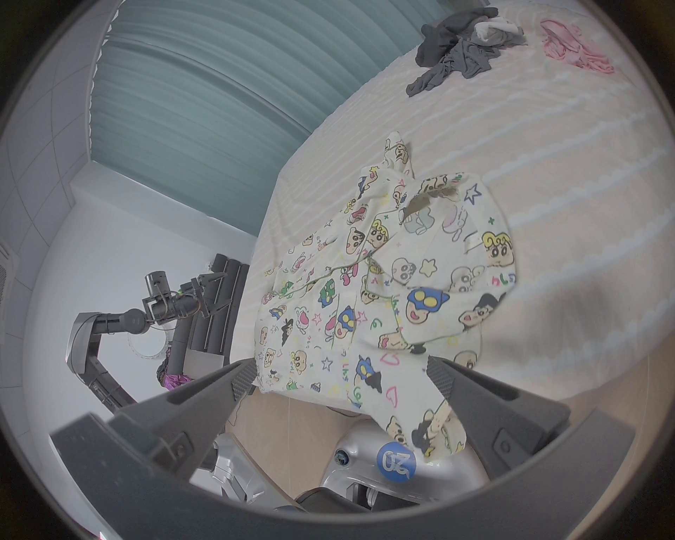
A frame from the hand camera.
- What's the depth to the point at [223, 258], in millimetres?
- 2079 millimetres.
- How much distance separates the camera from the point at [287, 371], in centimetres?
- 35.7 centimetres.
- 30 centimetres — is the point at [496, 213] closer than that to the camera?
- Yep.
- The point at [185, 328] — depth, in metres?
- 1.552 metres.
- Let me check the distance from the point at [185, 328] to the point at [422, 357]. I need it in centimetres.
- 227.9 centimetres.
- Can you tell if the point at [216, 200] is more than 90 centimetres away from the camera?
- Yep.
